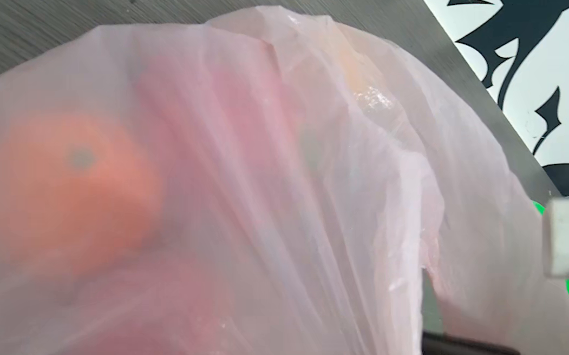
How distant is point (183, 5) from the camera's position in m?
0.278

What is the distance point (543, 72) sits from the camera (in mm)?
630

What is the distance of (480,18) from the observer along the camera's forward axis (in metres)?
0.587

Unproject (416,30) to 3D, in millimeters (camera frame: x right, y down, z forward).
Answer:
(183, -187, 512)

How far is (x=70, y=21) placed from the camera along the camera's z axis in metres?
0.225

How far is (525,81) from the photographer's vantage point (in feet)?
2.141

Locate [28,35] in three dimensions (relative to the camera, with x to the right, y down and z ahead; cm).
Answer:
(-13.8, -7.0, 20.9)

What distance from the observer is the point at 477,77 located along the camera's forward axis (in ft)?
2.056

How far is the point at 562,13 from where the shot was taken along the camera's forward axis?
1.813ft

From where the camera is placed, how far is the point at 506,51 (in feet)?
2.026

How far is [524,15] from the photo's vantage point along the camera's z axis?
1.869 feet

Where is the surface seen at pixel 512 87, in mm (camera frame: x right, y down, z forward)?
(419, -152, 666)
